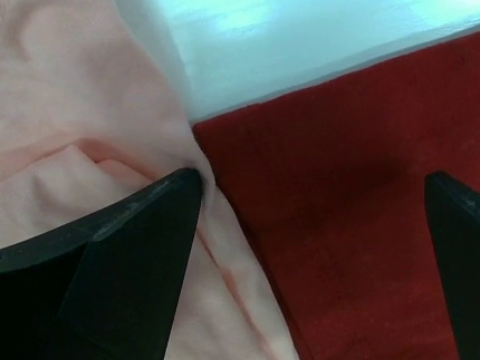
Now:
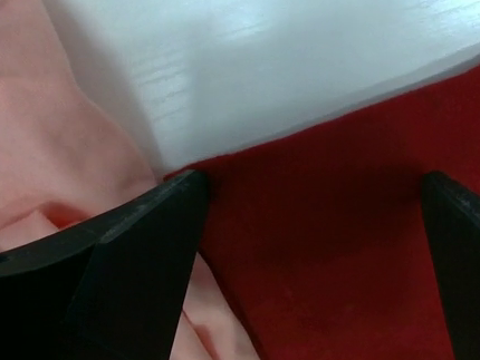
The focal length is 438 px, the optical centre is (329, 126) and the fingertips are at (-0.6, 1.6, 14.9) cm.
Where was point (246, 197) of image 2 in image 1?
[272, 144]
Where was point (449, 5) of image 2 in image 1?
out of view
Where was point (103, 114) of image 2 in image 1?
[142, 51]
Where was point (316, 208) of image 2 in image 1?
[340, 158]
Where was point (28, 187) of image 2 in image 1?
[66, 121]
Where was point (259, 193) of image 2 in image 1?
[285, 141]
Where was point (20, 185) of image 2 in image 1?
[60, 117]
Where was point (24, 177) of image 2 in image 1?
[64, 109]
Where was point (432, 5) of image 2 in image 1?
out of view
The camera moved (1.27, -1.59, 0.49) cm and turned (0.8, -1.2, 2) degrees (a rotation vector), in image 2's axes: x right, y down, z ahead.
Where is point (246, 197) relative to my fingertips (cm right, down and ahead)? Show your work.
In image 1: (272, 144)
Lens distortion: small
With the camera's turn undone = (272, 144) rotated by (-0.8, 1.2, -2) degrees = (282, 152)
Disparity in y = 152 − 197 = -45 px
Pixels from centre = 152 − 126 = 26 px
Depth = (focal length × move down − pixels from centre × move ahead) / disparity = (438 × (-1.59) − 26 × 0.49) / (-45) = (-696.42 − 12.74) / (-45) = -709.16 / (-45) = 15.8 cm
Right of the camera = (x − centre x) × depth / focal length = (246 − 329) × 15.8 / 438 = -3.0 cm
Down from the camera = (y − centre y) × depth / focal length = (197 − 126) × 15.8 / 438 = 2.6 cm
From the fingertips = (right, down, depth) − fingertips = (-3.0, 2.6, 15.8) − (-0.6, 1.6, 14.9) = (-2.4, 1.0, 0.9) cm
Between the fingers? maybe
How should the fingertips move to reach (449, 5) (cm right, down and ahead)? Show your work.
In image 1: out of view, so can't triangulate
Depth by eye ≈ 14.0 cm
Right of the camera = (x − centre x) × depth / focal length = (449 − 329) × 14.0 / 438 = 3.8 cm
Down from the camera = (y − centre y) × depth / focal length = (5 − 126) × 14.0 / 438 = -3.9 cm
From the fingertips = (right, down, depth) − fingertips = (3.8, -3.9, 14.0) − (-0.6, 1.6, 14.9) = (4.4, -5.5, -0.9) cm
Between the fingers? no
